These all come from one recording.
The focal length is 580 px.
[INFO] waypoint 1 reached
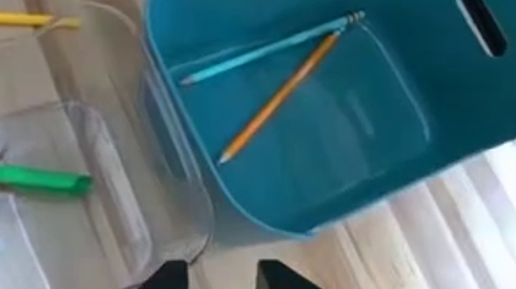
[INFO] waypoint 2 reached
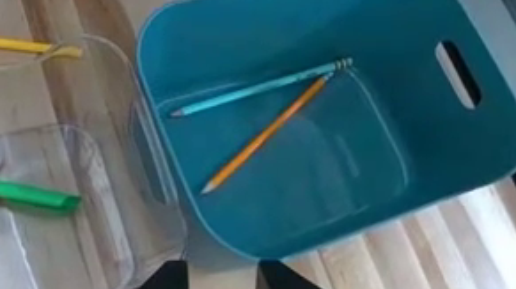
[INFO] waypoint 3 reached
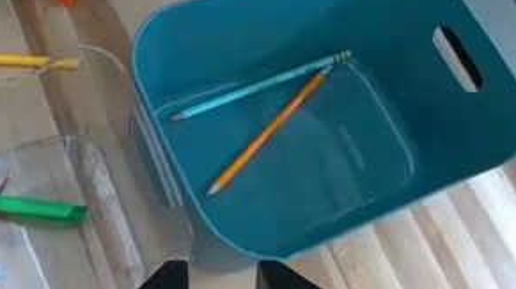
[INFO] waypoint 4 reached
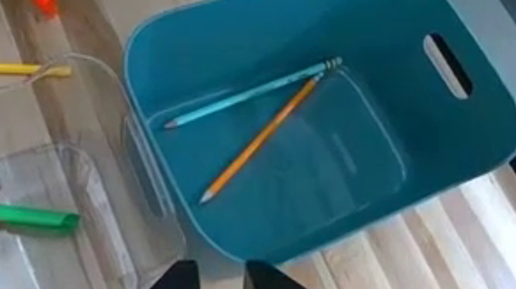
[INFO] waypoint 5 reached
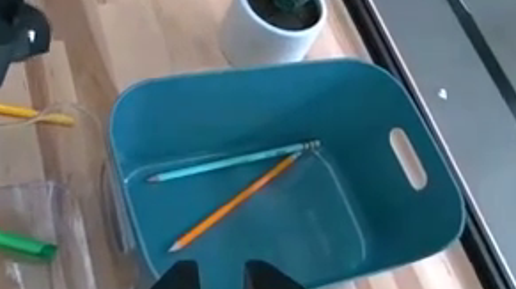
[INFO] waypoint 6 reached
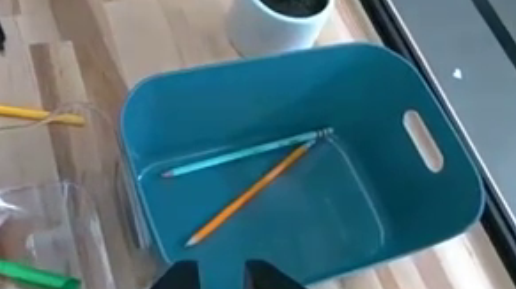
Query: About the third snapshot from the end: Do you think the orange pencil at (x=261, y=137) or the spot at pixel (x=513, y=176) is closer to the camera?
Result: The orange pencil at (x=261, y=137).
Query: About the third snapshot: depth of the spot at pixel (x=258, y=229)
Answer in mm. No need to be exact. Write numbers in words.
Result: Four hundred seventy-four millimetres.
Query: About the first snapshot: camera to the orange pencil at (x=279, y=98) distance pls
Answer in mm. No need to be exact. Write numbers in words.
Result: Four hundred eighty-nine millimetres.
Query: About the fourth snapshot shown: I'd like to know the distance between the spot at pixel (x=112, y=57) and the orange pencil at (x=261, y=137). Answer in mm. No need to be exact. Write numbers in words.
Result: One hundred forty-eight millimetres.
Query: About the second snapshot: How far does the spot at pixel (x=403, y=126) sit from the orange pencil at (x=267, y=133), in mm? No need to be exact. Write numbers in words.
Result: One hundred thirty-one millimetres.
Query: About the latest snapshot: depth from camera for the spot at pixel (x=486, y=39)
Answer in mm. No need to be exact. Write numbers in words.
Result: Two thousand two hundred thirty-nine millimetres.
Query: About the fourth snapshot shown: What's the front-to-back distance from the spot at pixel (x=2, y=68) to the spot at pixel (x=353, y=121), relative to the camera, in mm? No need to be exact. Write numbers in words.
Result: One hundred millimetres.
